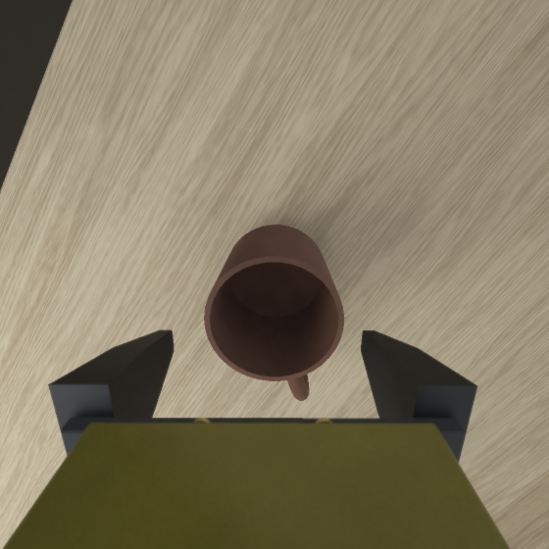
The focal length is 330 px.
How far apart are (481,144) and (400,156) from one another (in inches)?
2.05

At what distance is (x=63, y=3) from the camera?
0.577 metres

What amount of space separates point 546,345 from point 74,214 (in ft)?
1.228

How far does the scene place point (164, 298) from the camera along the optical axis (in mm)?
257

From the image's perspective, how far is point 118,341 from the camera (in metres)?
0.271

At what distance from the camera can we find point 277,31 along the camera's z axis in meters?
0.196

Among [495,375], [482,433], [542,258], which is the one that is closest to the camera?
[542,258]

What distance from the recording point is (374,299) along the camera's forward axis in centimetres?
25.4

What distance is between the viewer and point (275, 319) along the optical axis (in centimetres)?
25.3

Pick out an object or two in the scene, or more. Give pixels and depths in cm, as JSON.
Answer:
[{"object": "mug", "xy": [274, 308], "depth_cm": 25.4}]

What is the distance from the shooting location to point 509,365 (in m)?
0.272

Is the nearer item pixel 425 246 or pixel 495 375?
pixel 425 246

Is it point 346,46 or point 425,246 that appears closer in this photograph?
point 346,46

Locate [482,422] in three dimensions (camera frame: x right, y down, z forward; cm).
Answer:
(18.4, 13.0, 29.3)

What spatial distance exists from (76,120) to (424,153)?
227 mm

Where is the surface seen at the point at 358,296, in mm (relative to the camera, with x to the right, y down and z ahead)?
(64, 17, 254)

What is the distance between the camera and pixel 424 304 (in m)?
0.255

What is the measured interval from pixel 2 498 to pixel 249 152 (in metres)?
0.420
